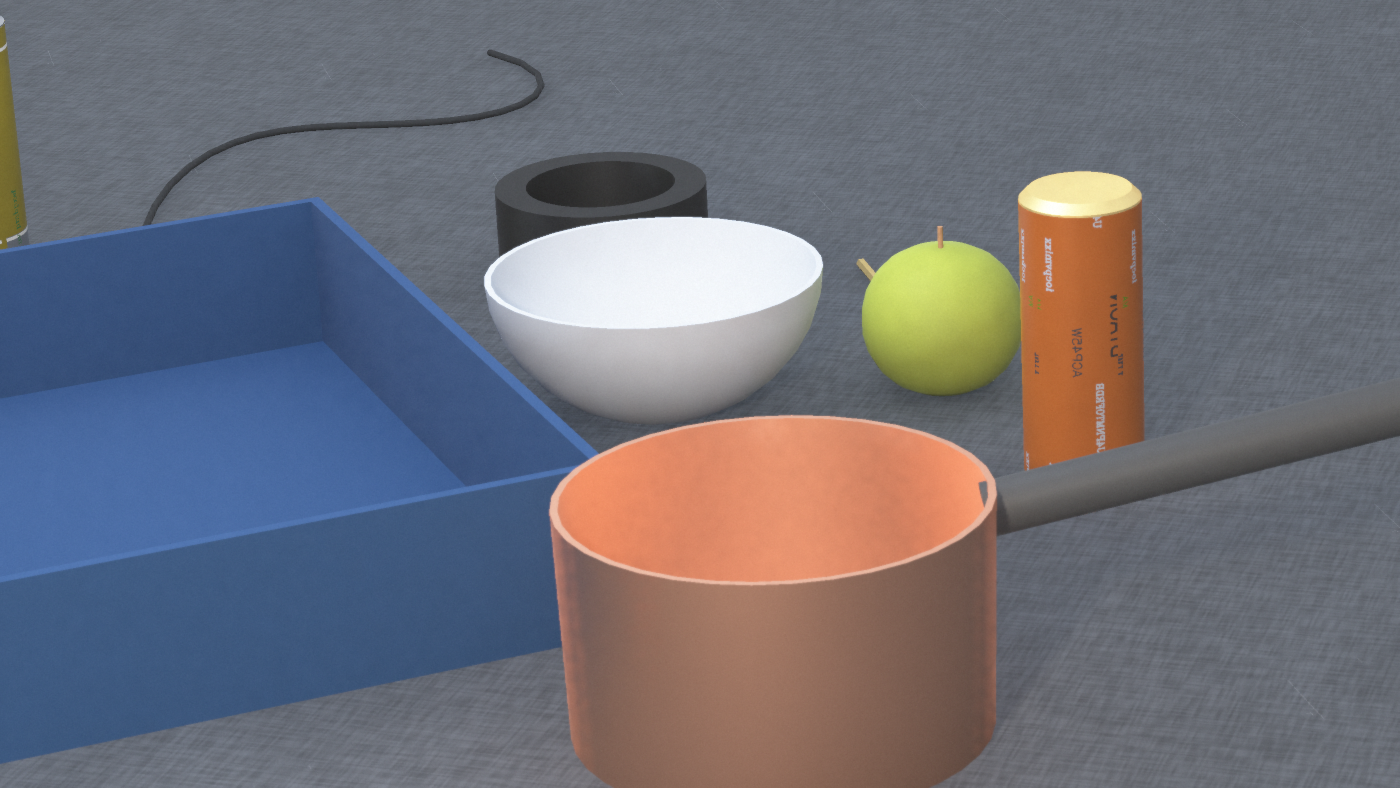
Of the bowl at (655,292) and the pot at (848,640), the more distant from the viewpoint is the bowl.
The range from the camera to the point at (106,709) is 1.62 meters.
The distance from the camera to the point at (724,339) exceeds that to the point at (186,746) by 0.25 meters.
